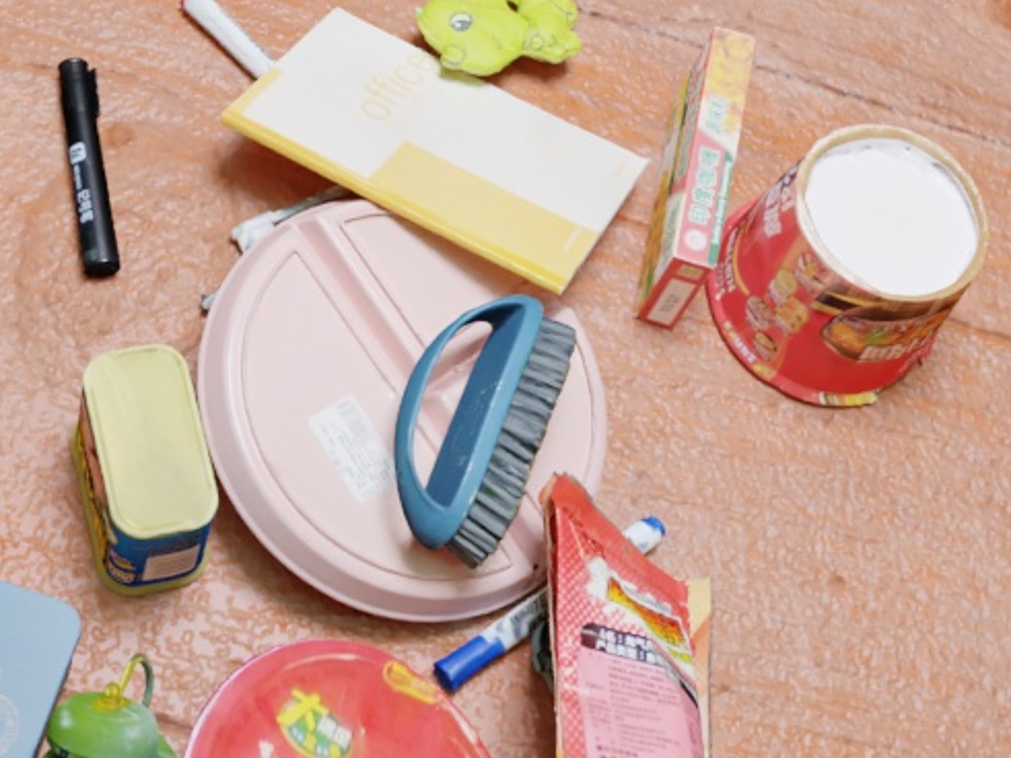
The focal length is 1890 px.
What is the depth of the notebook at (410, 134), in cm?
104.2
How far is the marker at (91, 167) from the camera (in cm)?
103.1
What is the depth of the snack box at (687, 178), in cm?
106.2
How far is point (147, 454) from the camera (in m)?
0.89
